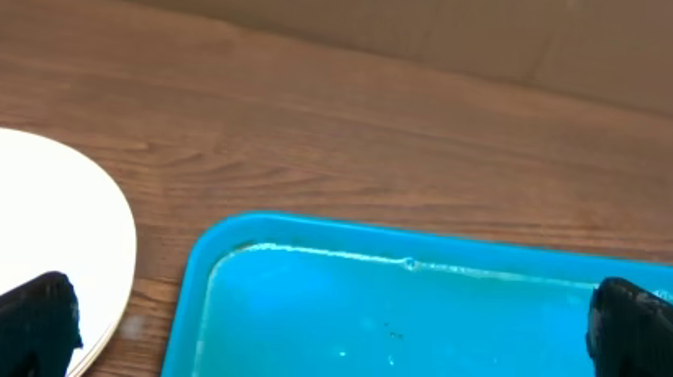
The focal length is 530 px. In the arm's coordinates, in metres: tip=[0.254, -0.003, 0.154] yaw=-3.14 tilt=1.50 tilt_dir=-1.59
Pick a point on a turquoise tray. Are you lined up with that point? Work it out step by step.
Turquoise tray: at (340, 314)
Where the gripper would land if lowered vertically: below the picture
Offset right in the picture ≈ 0.046 m
Offset up in the picture ≈ 0.133 m
Picture right, in the arm's axes = (cos(yaw), sin(yaw)) = (cos(-3.14), sin(-3.14)) = (-1.000, -0.002)
Picture up, in the arm's axes = (-sin(yaw), cos(yaw)) = (0.002, -1.000)
Move = offset right × picture right + offset up × picture up = 0.046 × (-1.000, -0.002) + 0.133 × (0.002, -1.000) = (-0.046, -0.133) m
New position = tip + move = (0.254, -0.003) + (-0.046, -0.133) = (0.208, -0.136) m
Length of the move = √((-0.046)² + (-0.133)²) = 0.141 m
Lined up (within 0.02 m)? 0.141 ≥ 0.02, so no
